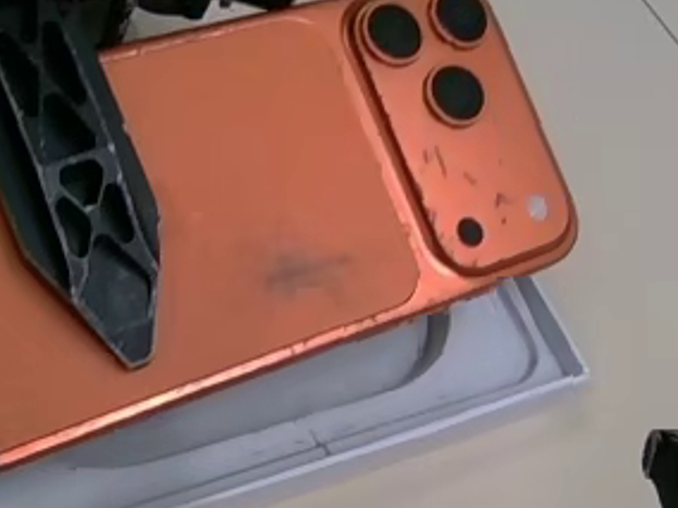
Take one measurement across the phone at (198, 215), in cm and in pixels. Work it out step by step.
Physical span ~ 7.6 cm
Edges: (138, 45), (254, 373)
Apparent span = sqrt((254 - 138)**2 + (373 - 45)**2) = 348 px
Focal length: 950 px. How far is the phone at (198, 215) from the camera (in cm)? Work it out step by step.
Distance = focal length * physical span / apparent span = 950 * 7.6 / 348 = 20.7 cm
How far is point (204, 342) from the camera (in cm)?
19.7
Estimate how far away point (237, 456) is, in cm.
25.5
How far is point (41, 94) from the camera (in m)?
0.183
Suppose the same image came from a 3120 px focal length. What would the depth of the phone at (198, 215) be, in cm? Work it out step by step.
Distance = focal length * physical span / apparent span = 3120 * 7.6 / 348 = 68.1 cm
